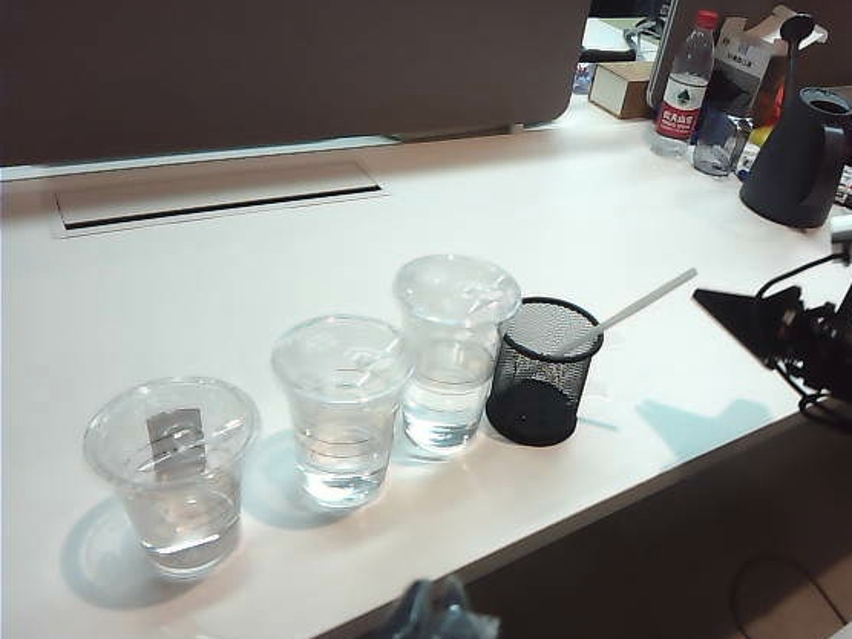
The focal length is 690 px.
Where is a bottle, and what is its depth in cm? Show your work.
Pixel: (685, 86)
Edge pixels: (670, 77), (705, 88)
Apparent span = √((705 − 670)² + (88 − 77)²) = 37 px
Actual span ≈ 6.1 cm
Distance from the camera = focal length × actual span / apparent span = 690 × 6.1 / 37 = 113.8 cm
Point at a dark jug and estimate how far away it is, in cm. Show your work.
Pixel: (794, 175)
Edge pixels: (769, 139), (840, 175)
Apparent span = √((840 − 769)² + (175 − 139)²) = 80 px
Actual span ≈ 11.6 cm
Distance from the camera = focal length × actual span / apparent span = 690 × 11.6 / 80 = 100.0 cm
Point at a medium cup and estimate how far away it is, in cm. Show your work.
Pixel: (172, 439)
Edge pixels: (141, 385), (236, 537)
Apparent span = √((236 − 141)² + (537 − 385)²) = 179 px
Actual span ≈ 11.8 cm
Distance from the camera = focal length × actual span / apparent span = 690 × 11.8 / 179 = 45.5 cm
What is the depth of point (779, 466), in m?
1.718
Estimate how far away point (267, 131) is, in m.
0.968
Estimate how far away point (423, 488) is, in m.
0.549
